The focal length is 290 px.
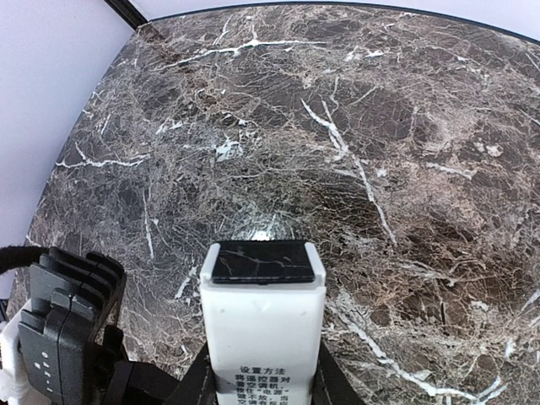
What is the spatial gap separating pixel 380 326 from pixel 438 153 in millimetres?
151

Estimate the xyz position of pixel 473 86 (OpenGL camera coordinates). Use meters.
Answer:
(0.207, 0.114, -0.215)

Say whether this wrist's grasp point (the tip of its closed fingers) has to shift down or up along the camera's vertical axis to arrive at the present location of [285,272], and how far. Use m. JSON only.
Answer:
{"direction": "up", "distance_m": 0.035}

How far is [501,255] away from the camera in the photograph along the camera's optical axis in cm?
17.0

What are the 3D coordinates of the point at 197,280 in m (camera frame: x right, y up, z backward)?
(-0.063, -0.074, -0.266)

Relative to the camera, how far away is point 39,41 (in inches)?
15.31

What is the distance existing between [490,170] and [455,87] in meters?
0.091

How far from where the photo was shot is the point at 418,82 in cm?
24.0

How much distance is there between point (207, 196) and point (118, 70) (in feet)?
1.258

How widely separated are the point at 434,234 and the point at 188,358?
245 mm

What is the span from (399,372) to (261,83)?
316 millimetres

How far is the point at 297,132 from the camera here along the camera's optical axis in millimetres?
274

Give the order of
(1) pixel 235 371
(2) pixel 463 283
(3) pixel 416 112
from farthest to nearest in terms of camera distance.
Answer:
(3) pixel 416 112 > (2) pixel 463 283 > (1) pixel 235 371

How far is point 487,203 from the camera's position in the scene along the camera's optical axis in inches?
7.33

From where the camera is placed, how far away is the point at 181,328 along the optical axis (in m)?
0.256

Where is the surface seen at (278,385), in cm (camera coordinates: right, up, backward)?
(0.5, -5.3, -7.2)

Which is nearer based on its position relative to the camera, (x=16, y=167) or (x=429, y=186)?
(x=429, y=186)

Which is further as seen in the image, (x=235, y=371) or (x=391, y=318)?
(x=391, y=318)

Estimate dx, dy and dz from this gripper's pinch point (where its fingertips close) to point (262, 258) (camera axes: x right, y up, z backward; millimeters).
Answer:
(0, 37, 16)

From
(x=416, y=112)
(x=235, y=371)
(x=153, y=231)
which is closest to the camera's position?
(x=235, y=371)

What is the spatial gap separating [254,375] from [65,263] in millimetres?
61

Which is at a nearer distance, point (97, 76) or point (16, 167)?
point (16, 167)

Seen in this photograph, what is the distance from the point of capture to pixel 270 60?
320mm

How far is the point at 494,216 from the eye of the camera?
181 mm

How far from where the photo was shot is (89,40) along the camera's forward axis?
480 mm

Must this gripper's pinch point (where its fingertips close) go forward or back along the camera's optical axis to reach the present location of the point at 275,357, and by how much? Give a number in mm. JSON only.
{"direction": "back", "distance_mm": 24}

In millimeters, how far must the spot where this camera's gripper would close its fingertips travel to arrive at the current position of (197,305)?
181
